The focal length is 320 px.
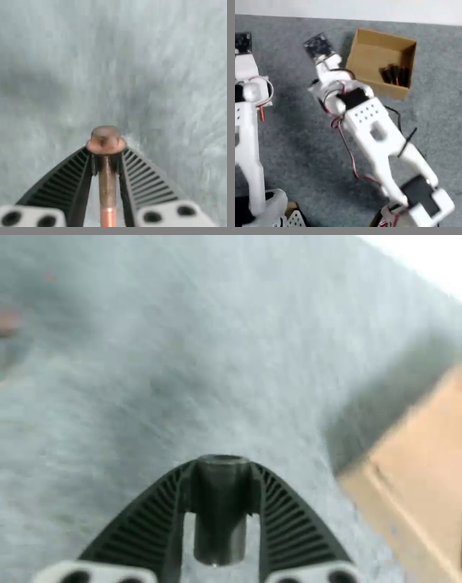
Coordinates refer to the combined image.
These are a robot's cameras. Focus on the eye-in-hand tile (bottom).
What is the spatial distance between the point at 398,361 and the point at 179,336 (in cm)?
18.8

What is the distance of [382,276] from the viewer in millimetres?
305

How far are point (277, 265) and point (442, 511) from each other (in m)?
0.244

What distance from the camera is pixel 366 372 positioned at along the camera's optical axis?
0.274 metres

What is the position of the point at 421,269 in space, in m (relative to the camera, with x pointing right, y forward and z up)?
(0.173, 0.311, 0.133)

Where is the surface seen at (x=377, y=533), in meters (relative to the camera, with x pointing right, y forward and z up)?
(0.098, 0.235, -0.089)

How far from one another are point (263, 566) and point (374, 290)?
11.27 inches

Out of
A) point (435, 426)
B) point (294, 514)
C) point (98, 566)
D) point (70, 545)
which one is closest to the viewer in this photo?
point (98, 566)

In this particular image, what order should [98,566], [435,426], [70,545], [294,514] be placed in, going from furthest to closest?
1. [435,426]
2. [70,545]
3. [294,514]
4. [98,566]

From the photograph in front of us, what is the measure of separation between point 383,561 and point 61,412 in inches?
10.15

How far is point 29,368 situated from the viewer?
256 mm

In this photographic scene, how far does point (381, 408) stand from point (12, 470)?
0.924 feet

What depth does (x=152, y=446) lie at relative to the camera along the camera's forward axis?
0.243m

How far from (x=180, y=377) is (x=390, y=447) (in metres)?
0.173

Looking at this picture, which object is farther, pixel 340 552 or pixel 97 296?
pixel 97 296

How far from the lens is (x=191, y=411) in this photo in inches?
9.98

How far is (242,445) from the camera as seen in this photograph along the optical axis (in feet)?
0.813

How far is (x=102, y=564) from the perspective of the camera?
0.240 feet

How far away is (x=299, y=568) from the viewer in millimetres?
78

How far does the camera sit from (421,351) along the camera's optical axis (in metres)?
0.284

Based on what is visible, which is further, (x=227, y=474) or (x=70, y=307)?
(x=70, y=307)

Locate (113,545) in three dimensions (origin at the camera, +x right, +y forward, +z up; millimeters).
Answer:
(-32, 82, -34)

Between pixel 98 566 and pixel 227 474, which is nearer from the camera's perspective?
pixel 98 566
